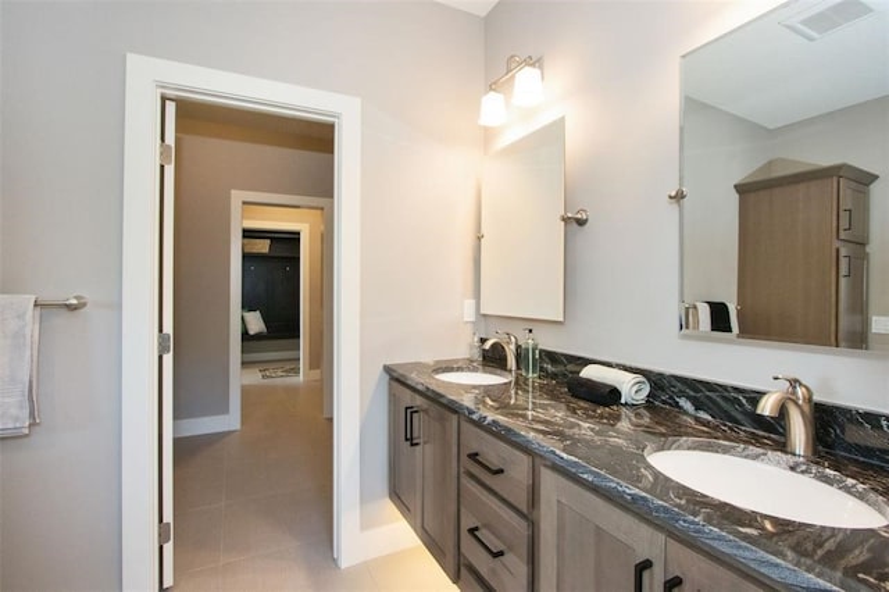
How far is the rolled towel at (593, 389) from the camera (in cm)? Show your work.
Endpoints: (566, 384), (620, 399)
True size ≈ 18.7 cm
Size in pixels = sqrt((620 - 566)^2 + (399 - 384)^2) = 56 px
Focal length ≈ 410 px
Depth = focal length * true size / size in pixels = 410 * 18.7 / 56 = 136.9 cm
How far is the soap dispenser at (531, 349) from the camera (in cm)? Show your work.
Endpoints: (530, 328), (529, 378)
True size ≈ 22.5 cm
Size in pixels = sqrt((530 - 529)^2 + (378 - 328)^2) = 50 px
Depth = focal length * true size / size in pixels = 410 * 22.5 / 50 = 184.5 cm
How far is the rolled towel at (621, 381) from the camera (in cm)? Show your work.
Endpoints: (578, 375), (649, 393)
True size ≈ 24.1 cm
Size in pixels = sqrt((649 - 578)^2 + (393 - 375)^2) = 73 px
Depth = focal length * true size / size in pixels = 410 * 24.1 / 73 = 135.4 cm
